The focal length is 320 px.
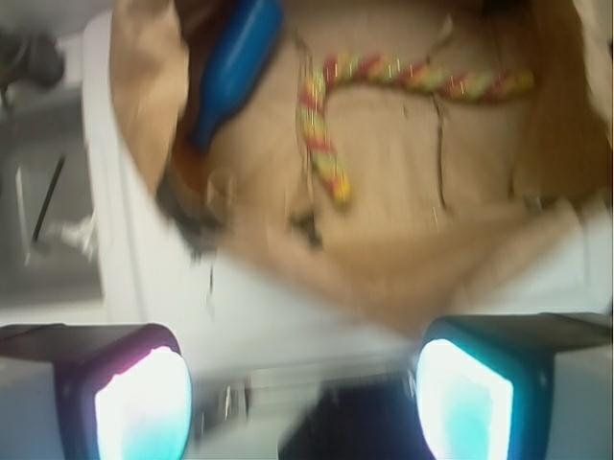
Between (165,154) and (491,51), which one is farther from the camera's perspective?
(491,51)

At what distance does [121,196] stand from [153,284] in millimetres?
74

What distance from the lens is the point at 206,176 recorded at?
23.7cm

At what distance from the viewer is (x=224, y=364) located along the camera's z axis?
23.6cm

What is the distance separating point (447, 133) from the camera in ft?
0.760

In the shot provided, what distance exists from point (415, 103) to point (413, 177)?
2.23 inches

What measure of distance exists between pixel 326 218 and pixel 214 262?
0.298 feet

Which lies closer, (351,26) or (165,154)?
(165,154)

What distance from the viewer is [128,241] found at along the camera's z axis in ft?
0.799

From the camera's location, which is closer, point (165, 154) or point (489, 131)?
point (165, 154)

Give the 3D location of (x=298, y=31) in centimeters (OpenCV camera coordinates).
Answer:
(0.5, -15.6, 23.5)

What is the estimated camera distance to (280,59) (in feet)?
0.780

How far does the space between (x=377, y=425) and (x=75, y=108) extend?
1.149 ft

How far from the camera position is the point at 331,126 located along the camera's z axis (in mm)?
236

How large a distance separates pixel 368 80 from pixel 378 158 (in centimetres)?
6.0

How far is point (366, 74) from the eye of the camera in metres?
0.229

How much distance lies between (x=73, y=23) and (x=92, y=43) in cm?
2.8

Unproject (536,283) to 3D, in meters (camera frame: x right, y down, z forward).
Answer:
(0.187, 0.037, 0.230)

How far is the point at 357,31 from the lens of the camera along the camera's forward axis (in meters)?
0.233

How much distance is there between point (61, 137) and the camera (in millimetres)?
260

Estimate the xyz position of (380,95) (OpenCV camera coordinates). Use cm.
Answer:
(6.7, -10.5, 23.6)
